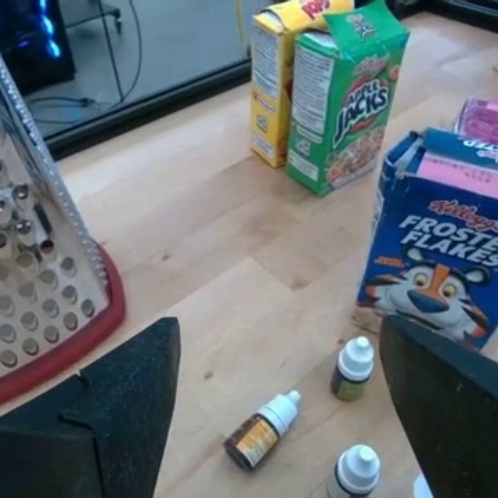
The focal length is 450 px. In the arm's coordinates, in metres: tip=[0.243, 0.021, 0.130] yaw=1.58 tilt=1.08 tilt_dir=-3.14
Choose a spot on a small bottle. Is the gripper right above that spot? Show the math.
Small bottle: pixel (252, 441)
Spot straight below the gripper: (251, 491)
Gap right in the picture ~ 0.000 m
Gap up in the picture ~ 0.018 m
Picture right, in the arm's axes = (cos(yaw), sin(yaw)) = (cos(1.58), sin(1.58)) = (-0.009, 1.000)
Picture up, in the arm's axes = (-sin(yaw), cos(yaw)) = (-1.000, -0.009)
Move = gap right * picture right + gap up * picture up = 0.000 * (-0.009, 1.000) + 0.018 * (-1.000, -0.009) = (-0.018, 0.000) m
Goal = tip + move = (0.243, 0.021) + (-0.018, 0.000) = (0.225, 0.021) m
Length of the move = sqrt((-0.018)**2 + 0.000**2) = 0.018 m
Lined up (within 0.02 m)? 0.018 < 0.02, so yes
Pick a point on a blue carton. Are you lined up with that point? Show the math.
Blue carton: pixel (476, 198)
Spot straight below the gripper: (251, 491)
Gap right in the picture ~ 0.091 m
Gap up in the picture ~ 0.083 m
Picture right, in the arm's axes = (cos(yaw), sin(yaw)) = (cos(1.58), sin(1.58)) = (-0.009, 1.000)
Picture up, in the arm's axes = (-sin(yaw), cos(yaw)) = (-1.000, -0.009)
Move = gap right * picture right + gap up * picture up = 0.091 * (-0.009, 1.000) + 0.083 * (-1.000, -0.009) = (-0.084, 0.090) m
Goal = tip + move = (0.243, 0.021) + (-0.084, 0.090) = (0.159, 0.111) m
Length of the move = sqrt((-0.084)**2 + 0.090**2) = 0.123 m
Lined up (within 0.02 m)? 0.123 >= 0.02, so no
